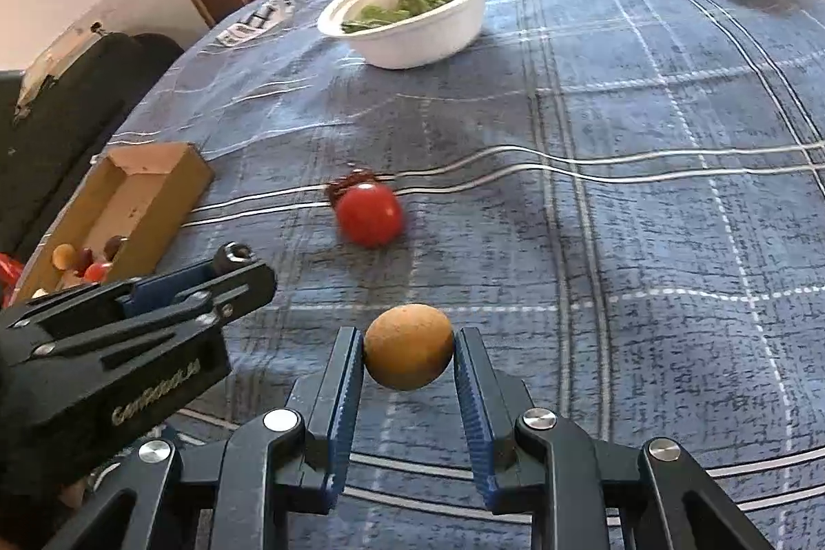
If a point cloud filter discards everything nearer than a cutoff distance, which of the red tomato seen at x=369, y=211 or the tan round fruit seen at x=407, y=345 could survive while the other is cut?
the red tomato
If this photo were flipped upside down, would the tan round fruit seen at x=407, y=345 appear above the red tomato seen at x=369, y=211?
yes
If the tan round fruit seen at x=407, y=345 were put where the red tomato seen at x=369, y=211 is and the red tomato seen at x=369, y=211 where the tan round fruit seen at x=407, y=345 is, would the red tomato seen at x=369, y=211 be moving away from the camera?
no
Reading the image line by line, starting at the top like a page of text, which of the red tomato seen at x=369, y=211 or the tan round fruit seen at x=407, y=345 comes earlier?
the red tomato
